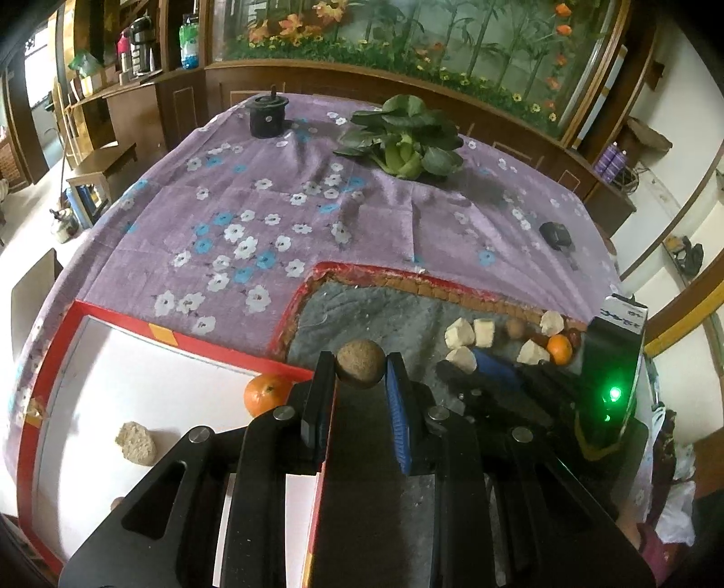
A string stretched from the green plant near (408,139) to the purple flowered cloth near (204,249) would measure 28.1 centimetres.
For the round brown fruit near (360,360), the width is 2.0 centimetres.
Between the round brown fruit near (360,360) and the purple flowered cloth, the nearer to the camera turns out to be the round brown fruit.
